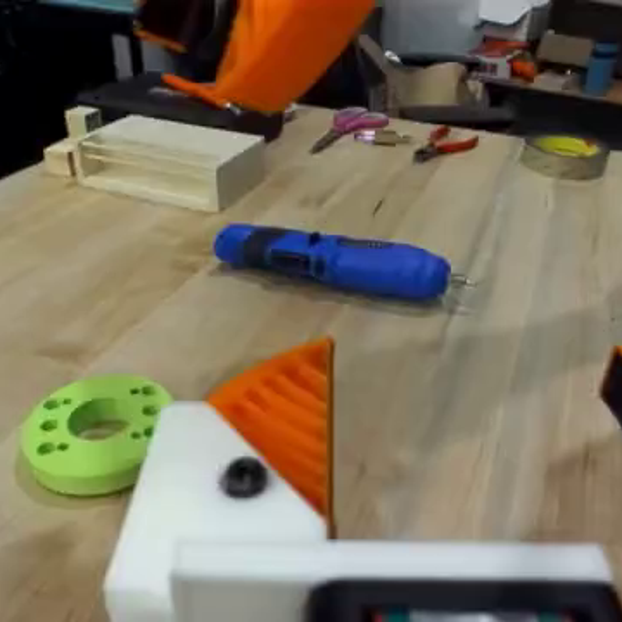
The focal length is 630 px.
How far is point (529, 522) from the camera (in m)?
0.347
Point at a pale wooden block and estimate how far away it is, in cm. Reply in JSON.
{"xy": [171, 159], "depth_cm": 67.7}
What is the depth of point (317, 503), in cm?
13.3
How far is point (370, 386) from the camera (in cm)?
43.9
